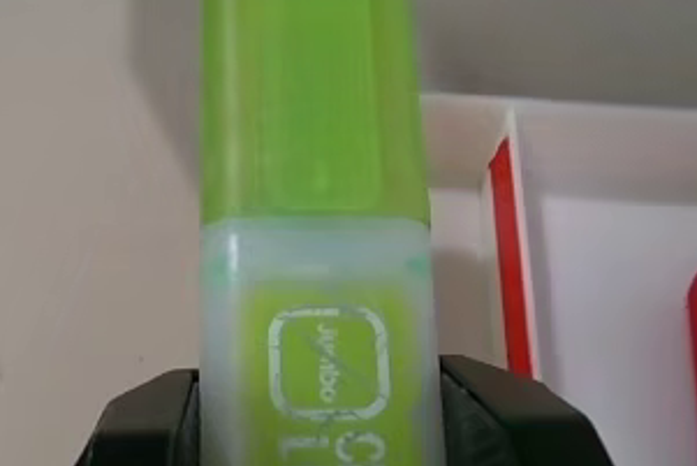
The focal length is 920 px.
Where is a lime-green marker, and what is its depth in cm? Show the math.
Pixel: (313, 226)
Edges: (202, 414), (441, 414)
Size in pixels = 441 - 202 = 239 px
Real size ≈ 2.3 cm
Depth = focal length · real size / size in pixels = 920 · 2.3 / 239 = 8.9 cm
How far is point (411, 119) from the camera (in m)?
0.102
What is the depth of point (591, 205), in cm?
16.0
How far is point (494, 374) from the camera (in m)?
0.091
